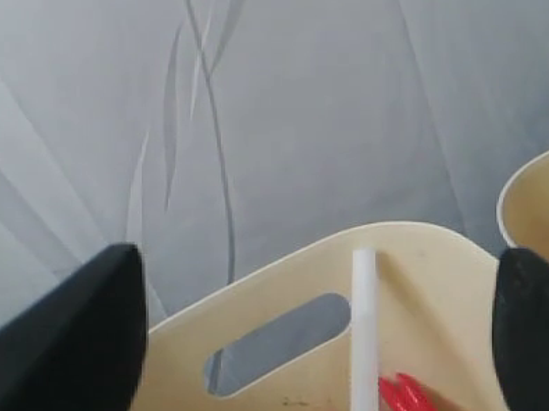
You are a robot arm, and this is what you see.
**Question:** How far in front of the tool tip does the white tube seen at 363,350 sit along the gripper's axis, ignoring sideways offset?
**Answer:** approximately 0.14 meters

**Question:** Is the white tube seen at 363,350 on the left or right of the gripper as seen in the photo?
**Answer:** right

